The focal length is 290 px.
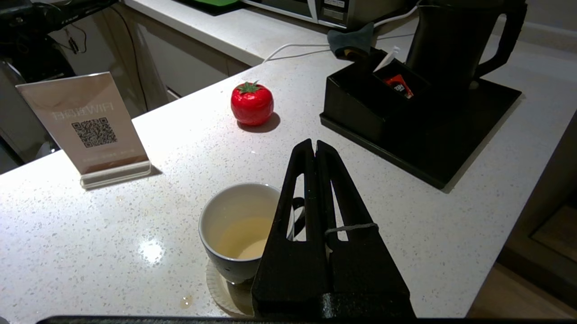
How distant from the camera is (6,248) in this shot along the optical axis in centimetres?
36.3

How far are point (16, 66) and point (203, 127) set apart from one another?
0.944 metres

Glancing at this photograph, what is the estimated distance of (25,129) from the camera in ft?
4.627

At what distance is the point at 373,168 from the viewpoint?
459mm

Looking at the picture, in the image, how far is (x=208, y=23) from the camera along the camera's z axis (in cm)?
91.7

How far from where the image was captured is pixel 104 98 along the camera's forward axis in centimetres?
38.2

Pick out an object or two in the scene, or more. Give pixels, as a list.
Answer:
- thin grey string [351, 227]
- little pale yellowish water [245, 239]

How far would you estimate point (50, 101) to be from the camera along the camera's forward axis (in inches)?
14.29

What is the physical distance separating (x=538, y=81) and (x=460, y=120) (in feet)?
0.931

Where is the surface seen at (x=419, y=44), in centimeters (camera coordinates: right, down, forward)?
(23.8, -21.5, 52.2)

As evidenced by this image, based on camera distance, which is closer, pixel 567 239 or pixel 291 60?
pixel 291 60

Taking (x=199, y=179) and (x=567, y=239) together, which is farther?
(x=567, y=239)

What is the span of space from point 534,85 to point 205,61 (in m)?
0.919

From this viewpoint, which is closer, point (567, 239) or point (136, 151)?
point (136, 151)

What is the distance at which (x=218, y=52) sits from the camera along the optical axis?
0.911m

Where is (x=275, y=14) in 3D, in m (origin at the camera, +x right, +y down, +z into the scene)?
(-0.041, -0.495, 0.960)

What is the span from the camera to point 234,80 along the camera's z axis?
66.3 cm

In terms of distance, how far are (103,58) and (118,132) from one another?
1358mm
